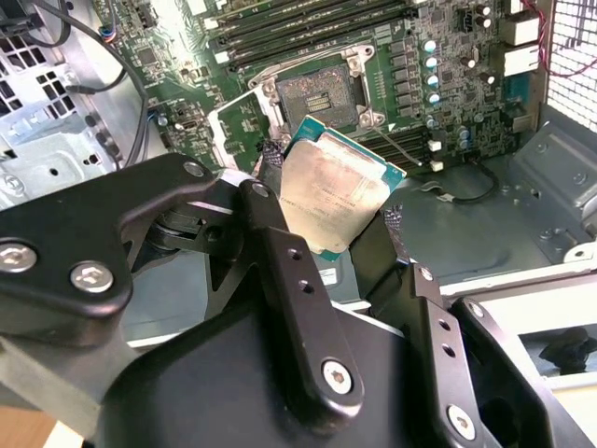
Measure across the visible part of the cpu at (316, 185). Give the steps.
Physical size ≈ 4.1 cm
Endpoints: (282, 165), (371, 219)
Apparent size = √((371 − 282)² + (219 − 165)²) = 104 px
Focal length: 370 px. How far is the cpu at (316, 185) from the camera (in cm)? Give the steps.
Depth = focal length × physical size ÷ apparent size = 370 × 4.1 ÷ 104 = 14.6 cm
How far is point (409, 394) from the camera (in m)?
0.075
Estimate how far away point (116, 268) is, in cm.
6.7
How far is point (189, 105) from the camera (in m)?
0.313
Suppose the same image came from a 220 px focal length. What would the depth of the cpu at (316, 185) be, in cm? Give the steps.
Depth = focal length × physical size ÷ apparent size = 220 × 4.1 ÷ 104 = 8.7 cm
